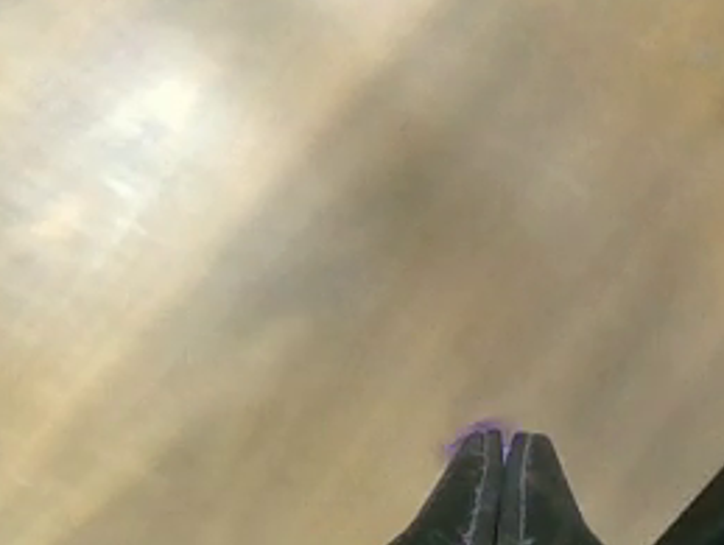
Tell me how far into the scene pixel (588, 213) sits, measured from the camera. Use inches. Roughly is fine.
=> 15 inches from the camera.
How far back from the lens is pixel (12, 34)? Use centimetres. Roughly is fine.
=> Maybe 29 centimetres.
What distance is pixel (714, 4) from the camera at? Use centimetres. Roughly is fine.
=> 39 centimetres, roughly.
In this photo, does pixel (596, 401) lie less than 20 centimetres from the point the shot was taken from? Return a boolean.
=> false
